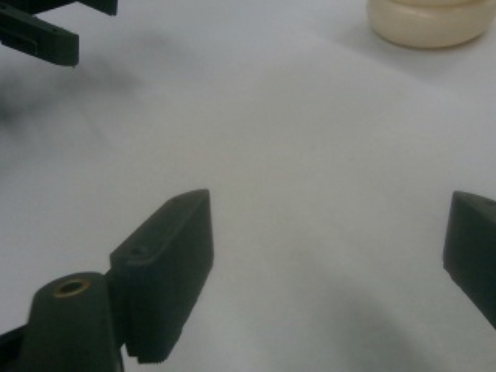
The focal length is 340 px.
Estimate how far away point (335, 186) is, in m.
0.189
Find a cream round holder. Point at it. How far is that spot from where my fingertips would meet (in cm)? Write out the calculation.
Where the fingertips would meet: at (325, 205), depth: about 11.2 cm
Cream round holder: at (419, 24), depth: about 25.4 cm
Ahead = object depth - fingertip depth = 25.4 - 11.2 = 14.2 cm
Right of the fingertips: about 8.3 cm
Down from the fingertips: about -12.9 cm
Total distance = sqrt(ahead^2 + right^2 + down^2) = sqrt(14.2^2 + 8.3^2 + (-12.9)^2) = 20.9 cm
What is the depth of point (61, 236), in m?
0.187
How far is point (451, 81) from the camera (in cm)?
23.9
